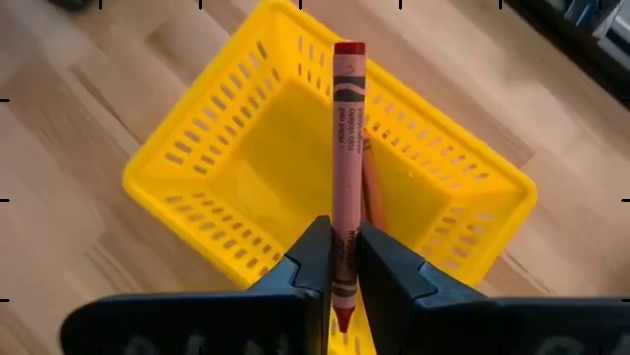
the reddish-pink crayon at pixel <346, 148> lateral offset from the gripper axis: left: 0.4 centimetres
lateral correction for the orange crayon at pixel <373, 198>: right
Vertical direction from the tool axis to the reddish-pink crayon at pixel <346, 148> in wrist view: up
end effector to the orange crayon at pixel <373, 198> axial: 7.6 centimetres
